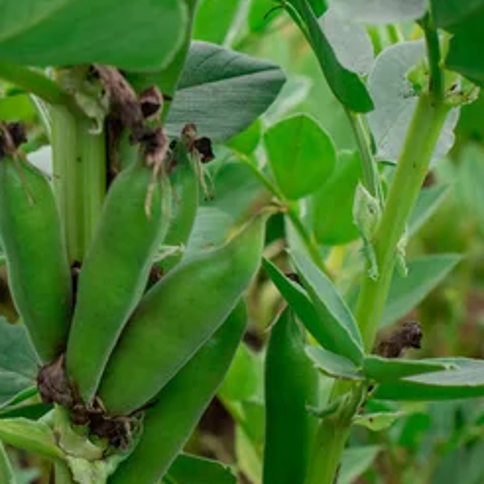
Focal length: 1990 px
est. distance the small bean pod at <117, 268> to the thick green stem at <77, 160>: 3.6 cm
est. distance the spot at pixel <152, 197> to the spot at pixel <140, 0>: 7.6 cm
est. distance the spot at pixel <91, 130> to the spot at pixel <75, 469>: 10.2 cm
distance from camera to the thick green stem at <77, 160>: 54.9 cm
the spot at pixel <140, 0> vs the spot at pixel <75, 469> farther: the spot at pixel <75, 469>
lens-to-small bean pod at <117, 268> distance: 53.3 cm
